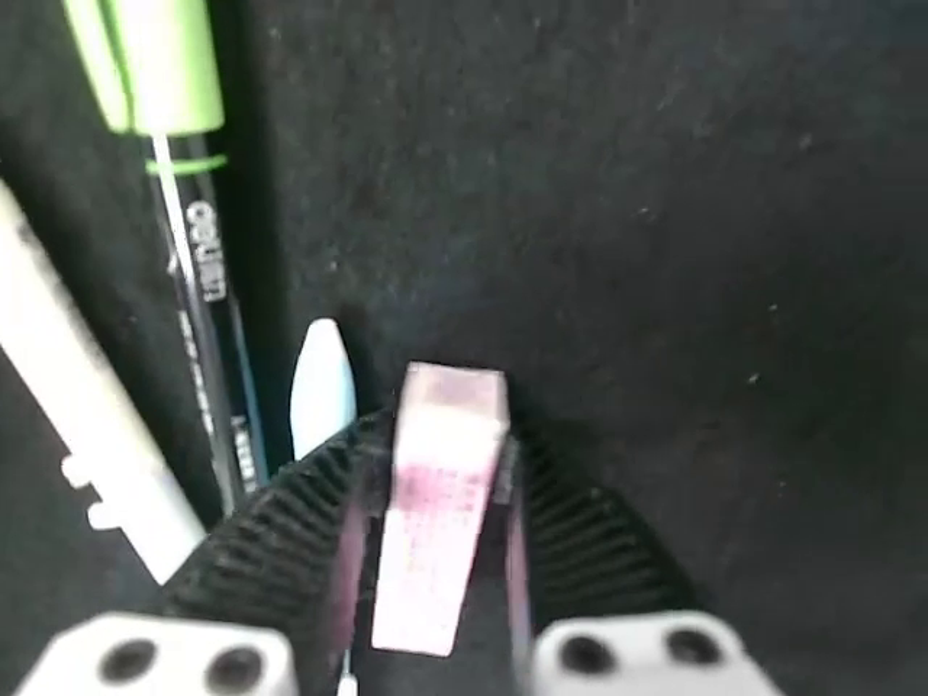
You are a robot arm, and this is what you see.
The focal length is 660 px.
1. Compute the depth of the pink eraser @ (428, 557) in camera coordinates. Measure in inches. Just the number.
5.0
2. In the real world, how wide is the pink eraser @ (428, 557)? Measure in inches. Just the number.
0.7
